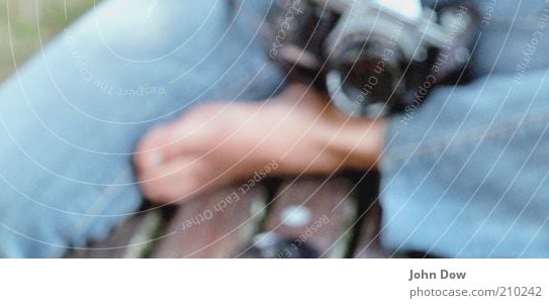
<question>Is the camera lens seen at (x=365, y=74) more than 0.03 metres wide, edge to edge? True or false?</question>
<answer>True.</answer>
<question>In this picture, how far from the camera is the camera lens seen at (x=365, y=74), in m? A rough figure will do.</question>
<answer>1.03</answer>
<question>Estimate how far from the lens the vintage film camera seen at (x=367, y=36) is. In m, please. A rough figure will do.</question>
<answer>1.02</answer>
